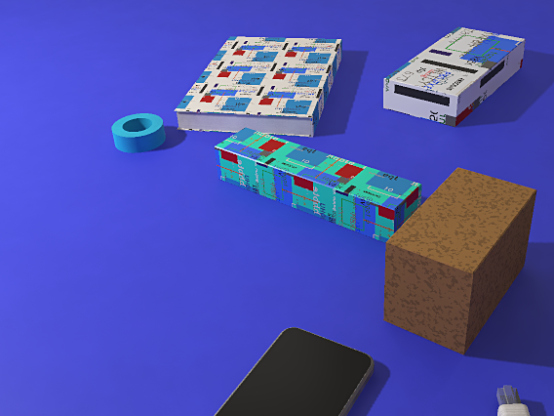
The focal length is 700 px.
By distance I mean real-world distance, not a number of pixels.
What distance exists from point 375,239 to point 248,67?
13.62 inches

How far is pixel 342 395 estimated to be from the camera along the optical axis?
17.35 inches

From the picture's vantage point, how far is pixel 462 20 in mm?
1000

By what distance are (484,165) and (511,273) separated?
18.1 centimetres

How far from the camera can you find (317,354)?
47.1 cm

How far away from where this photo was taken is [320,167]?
61.5 centimetres

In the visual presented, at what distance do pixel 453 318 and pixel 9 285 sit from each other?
0.349 meters

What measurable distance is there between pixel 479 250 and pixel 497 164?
246 millimetres

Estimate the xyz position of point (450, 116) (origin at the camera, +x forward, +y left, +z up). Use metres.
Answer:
(0.734, -0.184, 0.097)

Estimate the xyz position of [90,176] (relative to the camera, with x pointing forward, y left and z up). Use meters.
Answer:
(0.700, 0.187, 0.032)

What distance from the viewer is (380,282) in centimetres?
53.9

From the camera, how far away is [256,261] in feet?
1.874

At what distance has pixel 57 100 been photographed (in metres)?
0.857

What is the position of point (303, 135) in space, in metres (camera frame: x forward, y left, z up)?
(0.742, -0.029, 0.078)

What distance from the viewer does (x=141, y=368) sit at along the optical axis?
482mm

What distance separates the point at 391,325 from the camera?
50.0cm
